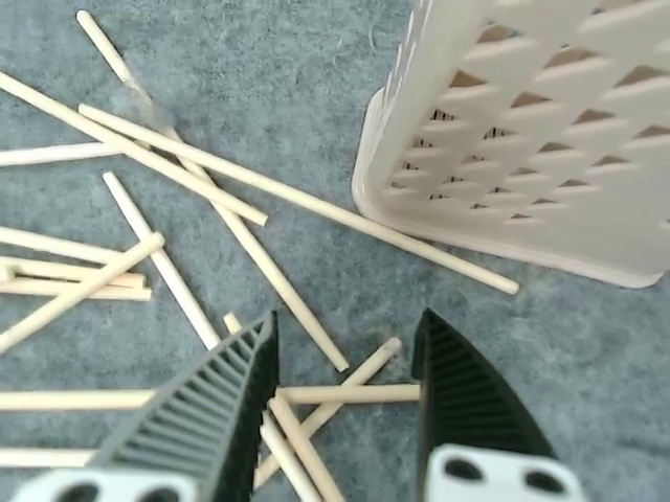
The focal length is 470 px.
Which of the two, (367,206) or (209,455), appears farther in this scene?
(367,206)

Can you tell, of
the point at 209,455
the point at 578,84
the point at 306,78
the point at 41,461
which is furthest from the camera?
the point at 306,78

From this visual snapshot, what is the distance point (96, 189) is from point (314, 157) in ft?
0.319

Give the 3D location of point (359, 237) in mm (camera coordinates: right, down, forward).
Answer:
(12, -7, 210)

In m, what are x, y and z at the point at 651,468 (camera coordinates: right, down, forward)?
(0.130, 0.088, 0.192)

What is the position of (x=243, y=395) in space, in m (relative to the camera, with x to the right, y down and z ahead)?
(-0.020, 0.031, 0.102)

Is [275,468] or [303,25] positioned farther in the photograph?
[303,25]

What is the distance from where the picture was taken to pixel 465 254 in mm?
212

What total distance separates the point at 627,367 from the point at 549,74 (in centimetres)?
15.0

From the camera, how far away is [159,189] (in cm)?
21.0

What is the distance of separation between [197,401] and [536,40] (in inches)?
4.18

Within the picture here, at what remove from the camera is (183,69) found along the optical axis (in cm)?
23.0

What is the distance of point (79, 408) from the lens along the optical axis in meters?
0.180

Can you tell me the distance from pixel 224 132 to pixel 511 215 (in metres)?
0.132

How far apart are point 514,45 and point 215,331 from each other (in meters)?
0.145

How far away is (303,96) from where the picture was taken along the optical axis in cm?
22.9

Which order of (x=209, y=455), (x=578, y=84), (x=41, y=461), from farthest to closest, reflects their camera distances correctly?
(x=41, y=461) > (x=578, y=84) > (x=209, y=455)

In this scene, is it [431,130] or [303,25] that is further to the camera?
[303,25]

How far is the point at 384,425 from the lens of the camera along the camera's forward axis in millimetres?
188

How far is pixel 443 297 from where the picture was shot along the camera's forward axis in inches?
8.07

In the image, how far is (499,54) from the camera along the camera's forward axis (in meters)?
0.109

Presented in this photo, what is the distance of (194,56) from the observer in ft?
0.761

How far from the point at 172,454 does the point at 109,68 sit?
20.4cm
